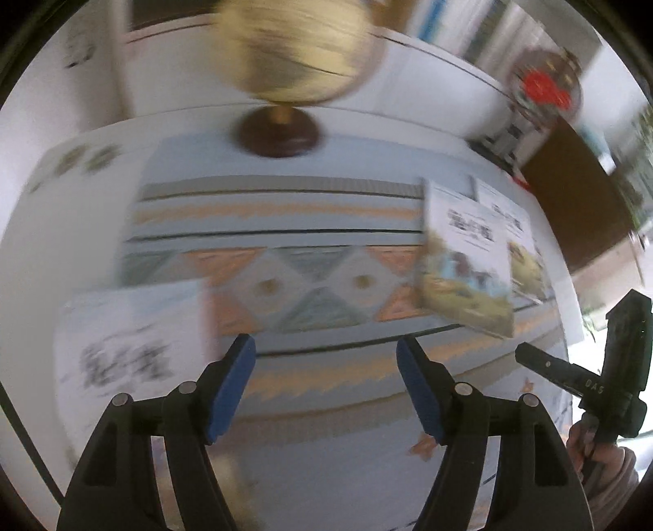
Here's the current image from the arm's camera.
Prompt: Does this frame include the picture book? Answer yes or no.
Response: yes

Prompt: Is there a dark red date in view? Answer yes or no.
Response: no

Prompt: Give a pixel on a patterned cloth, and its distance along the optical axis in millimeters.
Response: (326, 244), 276 mm

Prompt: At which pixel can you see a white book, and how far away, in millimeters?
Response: (130, 347), 168 mm

